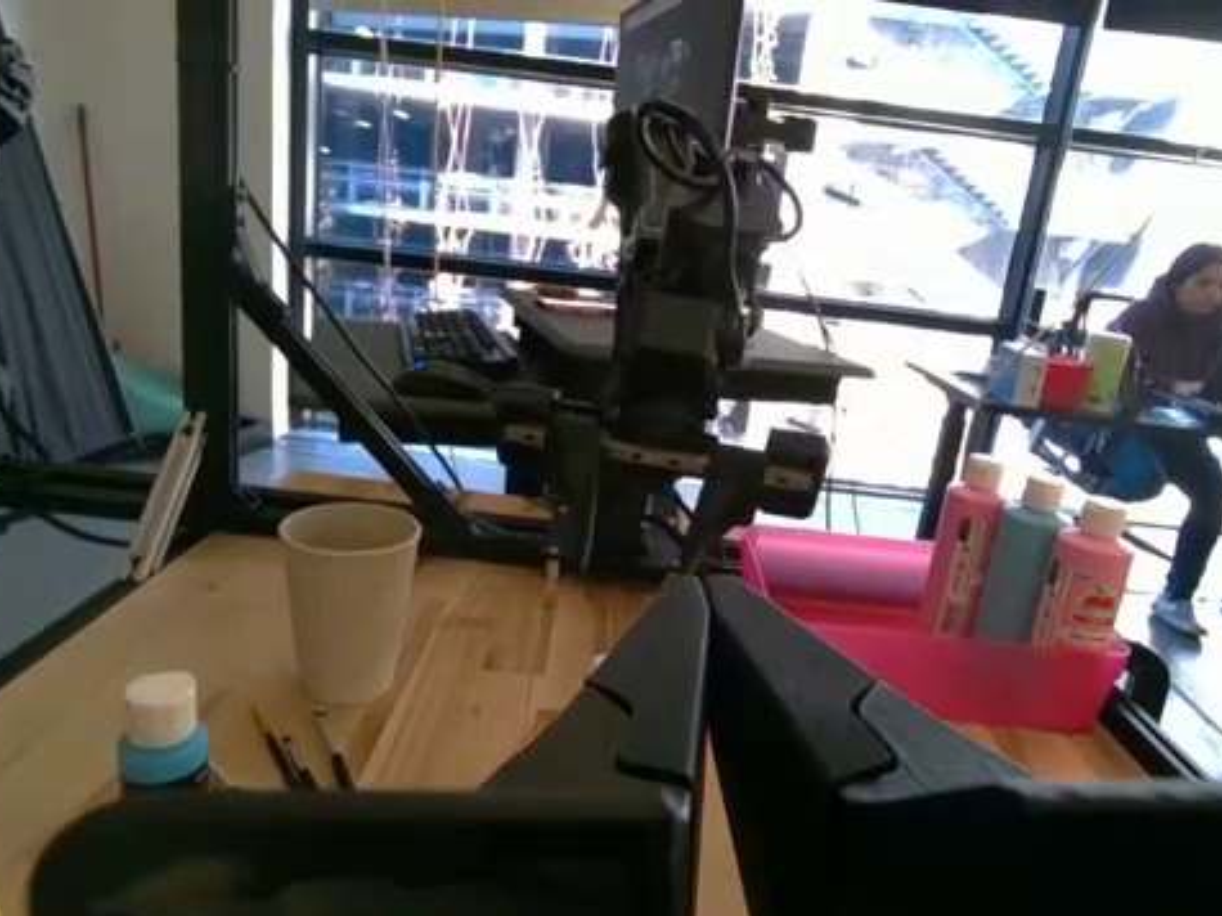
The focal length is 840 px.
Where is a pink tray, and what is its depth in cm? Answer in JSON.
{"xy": [989, 683], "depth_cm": 56.4}
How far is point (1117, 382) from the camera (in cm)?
221.7
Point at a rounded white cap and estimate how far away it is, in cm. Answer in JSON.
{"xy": [160, 696], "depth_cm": 33.8}
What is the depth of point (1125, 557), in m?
0.547
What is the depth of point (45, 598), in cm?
214.0
